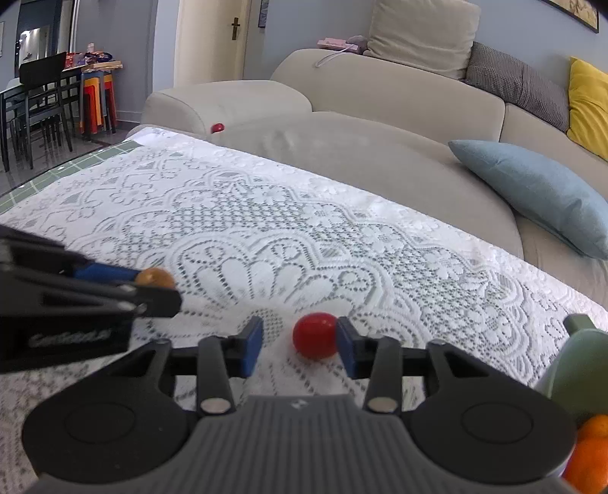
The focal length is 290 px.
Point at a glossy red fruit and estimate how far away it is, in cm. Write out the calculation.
Pixel: (314, 335)
Edges: (314, 361), (315, 312)
Size in pixels = sqrt((315 - 314)**2 + (361 - 312)**2) = 49 px
Actual size ~ 3.1 cm
Distance from the camera = focal length * actual size / size in pixels = 290 * 3.1 / 49 = 18.3 cm
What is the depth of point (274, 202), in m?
0.342
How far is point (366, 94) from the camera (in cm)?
96.7
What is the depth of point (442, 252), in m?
0.303
